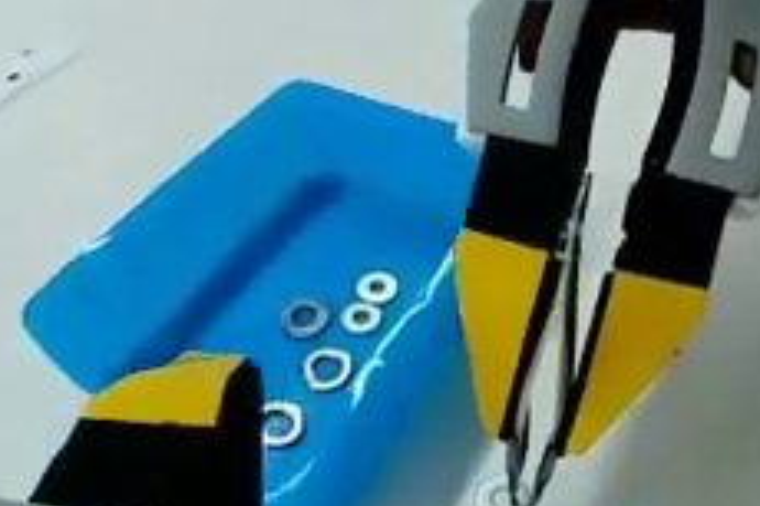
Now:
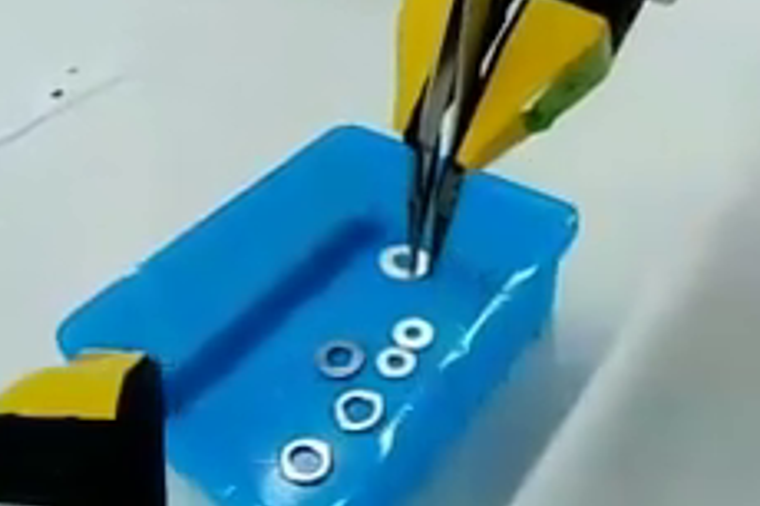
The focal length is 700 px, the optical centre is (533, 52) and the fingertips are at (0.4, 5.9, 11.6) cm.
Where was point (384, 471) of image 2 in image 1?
[357, 430]
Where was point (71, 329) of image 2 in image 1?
[36, 308]
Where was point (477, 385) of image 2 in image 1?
[446, 338]
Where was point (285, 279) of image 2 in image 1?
[247, 242]
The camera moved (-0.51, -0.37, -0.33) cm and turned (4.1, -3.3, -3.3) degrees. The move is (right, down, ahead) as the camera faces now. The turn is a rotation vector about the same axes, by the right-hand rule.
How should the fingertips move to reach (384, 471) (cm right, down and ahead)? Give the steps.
Same point in image 1: (357, 430)
Lens distortion: too large to triangulate
Depth by eye ≈ 16.6 cm
Right of the camera ≈ -4.1 cm
Down from the camera ≈ 11.6 cm
From the fingertips = (right, down, depth) - fingertips = (-4.1, 11.6, 16.6) - (0.4, 5.9, 11.6) = (-4.5, 5.7, 5.0) cm
Between the fingers? no
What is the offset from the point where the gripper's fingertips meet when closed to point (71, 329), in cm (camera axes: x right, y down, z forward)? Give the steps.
Same point in image 1: (36, 308)
Lens distortion: too large to triangulate
Depth by eye ≈ 18.3 cm
Right of the camera ≈ -15.5 cm
Down from the camera ≈ 9.3 cm
From the fingertips = (right, down, depth) - fingertips = (-15.5, 9.3, 18.3) - (0.4, 5.9, 11.6) = (-15.9, 3.4, 6.7) cm
Between the fingers? no
